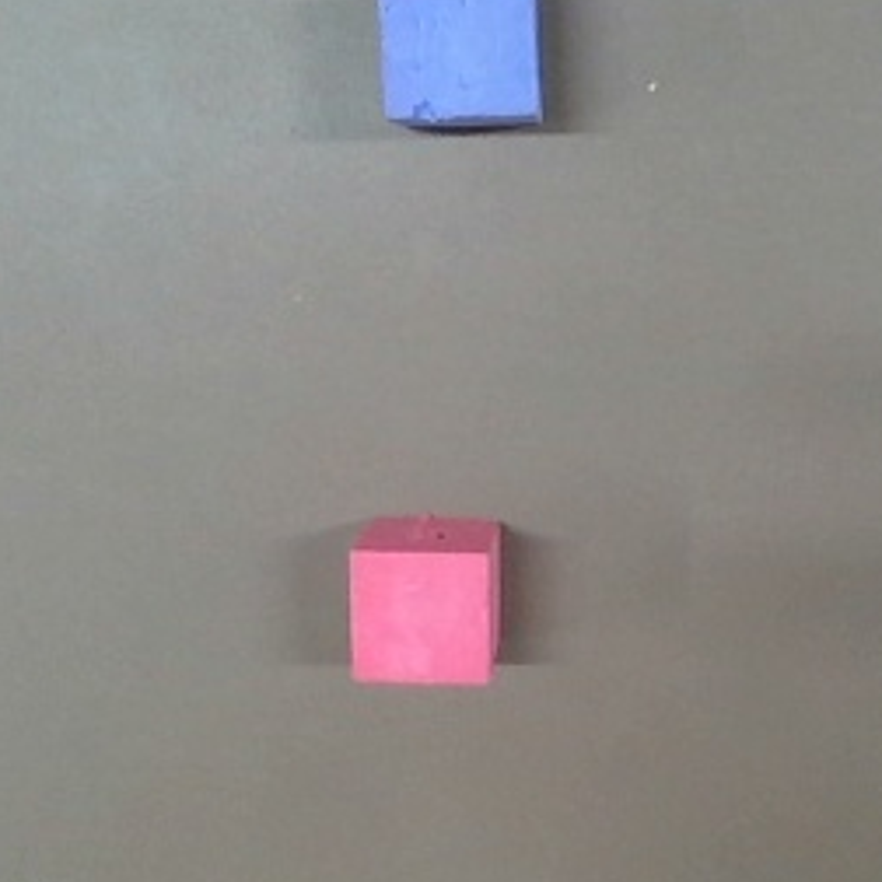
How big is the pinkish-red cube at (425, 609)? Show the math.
Actual span ≈ 7.7 cm
Edges: (425, 516), (425, 684)
Apparent span = 684 − 516 = 168 px
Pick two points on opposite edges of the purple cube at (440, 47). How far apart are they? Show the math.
Actual span ≈ 6.5 cm
Edges: (381, 50), (545, 42)
Apparent span = √((545 − 381)² + (50 − 42)²) = 164 px
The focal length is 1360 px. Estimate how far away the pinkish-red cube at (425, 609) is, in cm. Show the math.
Distance from the camera = focal length × actual span / apparent span = 1360 × 7.7 / 168 = 62.3 cm
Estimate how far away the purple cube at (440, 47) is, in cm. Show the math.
Distance from the camera = focal length × actual span / apparent span = 1360 × 6.5 / 164 = 53.9 cm
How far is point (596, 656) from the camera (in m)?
0.641
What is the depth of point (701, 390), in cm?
61.6
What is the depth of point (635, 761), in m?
0.650
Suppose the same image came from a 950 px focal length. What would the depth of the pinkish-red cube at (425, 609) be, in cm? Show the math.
Distance from the camera = focal length × actual span / apparent span = 950 × 7.7 / 168 = 43.5 cm
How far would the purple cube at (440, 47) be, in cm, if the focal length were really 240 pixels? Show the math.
Distance from the camera = focal length × actual span / apparent span = 240 × 6.5 / 164 = 9.5 cm
